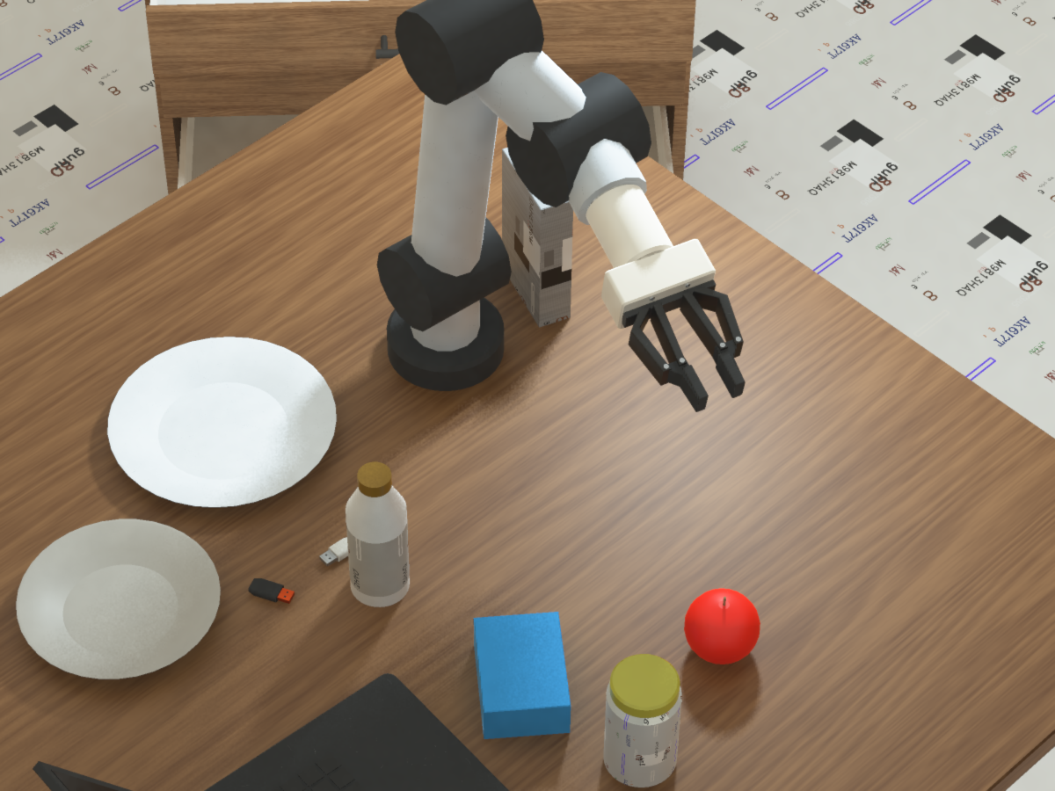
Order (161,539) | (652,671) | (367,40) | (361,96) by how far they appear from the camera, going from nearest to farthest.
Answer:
(652,671) → (161,539) → (361,96) → (367,40)

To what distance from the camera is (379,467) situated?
2460 millimetres

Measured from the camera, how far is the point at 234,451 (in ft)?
8.756

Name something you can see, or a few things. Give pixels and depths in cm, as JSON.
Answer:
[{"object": "jar", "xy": [642, 721], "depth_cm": 234.5}, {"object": "plug", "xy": [335, 552], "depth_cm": 257.9}]

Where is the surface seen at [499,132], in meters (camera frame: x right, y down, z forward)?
(-0.029, -0.279, 2.978)

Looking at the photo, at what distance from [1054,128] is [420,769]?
2.009 meters

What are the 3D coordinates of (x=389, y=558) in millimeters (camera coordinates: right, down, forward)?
(-123, 145, 2501)

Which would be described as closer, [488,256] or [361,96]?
[488,256]

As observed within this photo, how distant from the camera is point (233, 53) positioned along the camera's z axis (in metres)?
3.383

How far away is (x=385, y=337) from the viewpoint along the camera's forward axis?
277.5 cm

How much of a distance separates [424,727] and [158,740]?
23.2 cm

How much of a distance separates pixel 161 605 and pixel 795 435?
62.6cm

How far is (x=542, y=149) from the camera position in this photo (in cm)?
244.1

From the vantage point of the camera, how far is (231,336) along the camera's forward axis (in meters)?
2.776

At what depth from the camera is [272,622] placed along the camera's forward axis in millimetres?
2537

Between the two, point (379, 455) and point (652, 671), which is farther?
point (379, 455)

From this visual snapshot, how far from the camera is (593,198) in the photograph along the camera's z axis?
7.980ft

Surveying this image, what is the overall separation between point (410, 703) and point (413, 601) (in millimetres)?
123
